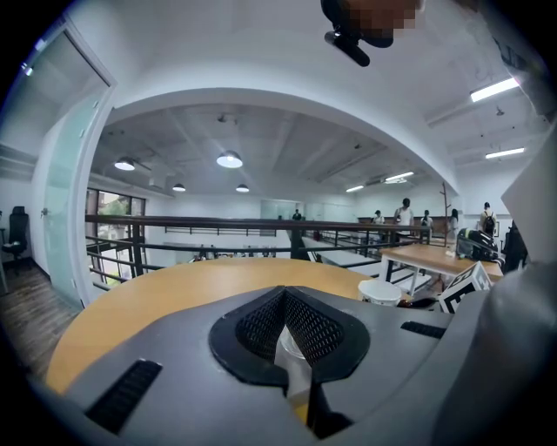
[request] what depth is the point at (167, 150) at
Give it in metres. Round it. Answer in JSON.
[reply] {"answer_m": 3.2}
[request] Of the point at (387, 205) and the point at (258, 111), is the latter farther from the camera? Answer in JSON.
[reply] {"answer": false}
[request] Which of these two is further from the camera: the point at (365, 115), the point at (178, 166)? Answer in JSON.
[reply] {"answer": "point at (178, 166)"}
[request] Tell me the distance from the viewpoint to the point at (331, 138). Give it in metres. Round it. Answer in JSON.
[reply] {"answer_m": 3.2}
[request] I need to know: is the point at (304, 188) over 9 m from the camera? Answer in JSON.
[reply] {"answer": false}
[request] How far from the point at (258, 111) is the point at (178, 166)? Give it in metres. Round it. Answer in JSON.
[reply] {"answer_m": 3.9}
